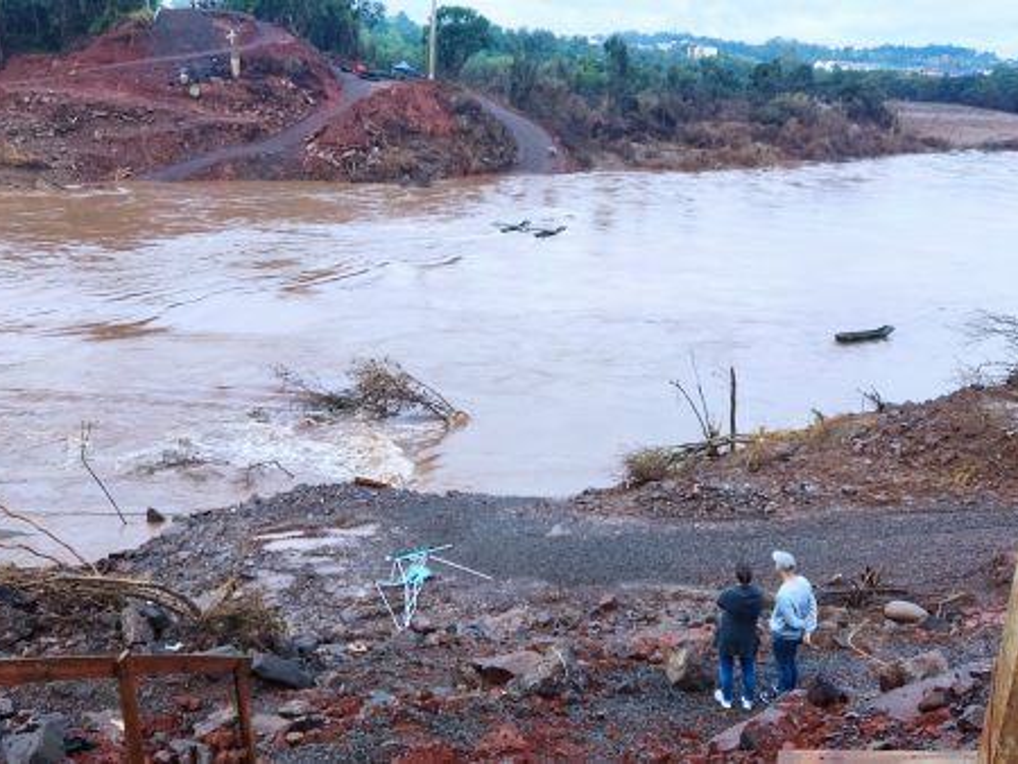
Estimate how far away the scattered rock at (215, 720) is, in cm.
631.2
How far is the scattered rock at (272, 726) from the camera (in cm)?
641.2
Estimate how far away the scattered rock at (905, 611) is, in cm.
888.3
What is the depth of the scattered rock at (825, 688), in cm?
653.3
